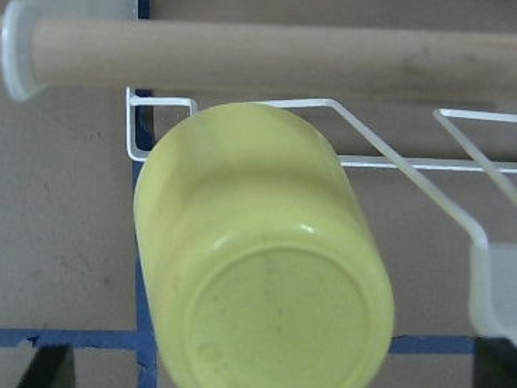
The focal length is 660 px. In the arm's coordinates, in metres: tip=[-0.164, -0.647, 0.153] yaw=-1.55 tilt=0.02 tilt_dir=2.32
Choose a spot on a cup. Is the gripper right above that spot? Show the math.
Cup: pixel (261, 268)
Going straight down, the gripper lands at: (269, 354)
Error right in the picture ~ -0.002 m
Error up in the picture ~ 0.025 m
Picture right, in the arm's axes = (cos(yaw), sin(yaw)) = (cos(-1.55), sin(-1.55)) = (0.021, -1.000)
Picture up, in the arm's axes = (-sin(yaw), cos(yaw)) = (1.000, 0.021)
Move = error right * picture right + error up * picture up = -0.002 * (0.021, -1.000) + 0.025 * (1.000, 0.021) = (0.025, 0.003) m
Target = tip + move = (-0.164, -0.647) + (0.025, 0.003) = (-0.139, -0.644) m
Length of the move = sqrt(0.025**2 + 0.003**2) = 0.025 m
Lined up (within 0.02 m)? 0.025 >= 0.02, so no
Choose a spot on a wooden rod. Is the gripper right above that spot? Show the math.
Wooden rod: pixel (331, 59)
Going straight down, the gripper lands at: (269, 354)
Error right in the picture ~ 0.010 m
Error up in the picture ~ 0.072 m
Picture right, in the arm's axes = (cos(yaw), sin(yaw)) = (cos(-1.55), sin(-1.55)) = (0.021, -1.000)
Picture up, in the arm's axes = (-sin(yaw), cos(yaw)) = (1.000, 0.021)
Move = error right * picture right + error up * picture up = 0.010 * (0.021, -1.000) + 0.072 * (1.000, 0.021) = (0.072, -0.008) m
Target = tip + move = (-0.164, -0.647) + (0.072, -0.008) = (-0.092, -0.655) m
Length of the move = sqrt(0.072**2 + (-0.008)**2) = 0.072 m
Lined up (within 0.02 m)? 0.072 >= 0.02, so no
